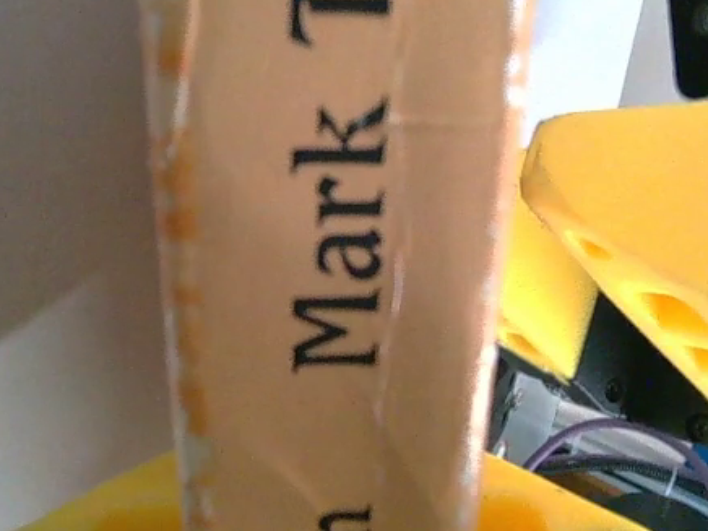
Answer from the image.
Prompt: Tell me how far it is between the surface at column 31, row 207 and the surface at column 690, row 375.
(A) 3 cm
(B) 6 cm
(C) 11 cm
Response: (C) 11 cm

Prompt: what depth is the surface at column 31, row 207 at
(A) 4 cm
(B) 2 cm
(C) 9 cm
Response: (C) 9 cm

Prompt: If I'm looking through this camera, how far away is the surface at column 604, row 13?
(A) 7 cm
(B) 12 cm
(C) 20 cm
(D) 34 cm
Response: (D) 34 cm

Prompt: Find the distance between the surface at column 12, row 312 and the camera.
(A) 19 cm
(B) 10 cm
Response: (B) 10 cm

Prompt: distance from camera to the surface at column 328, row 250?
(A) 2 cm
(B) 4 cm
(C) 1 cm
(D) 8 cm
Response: (B) 4 cm

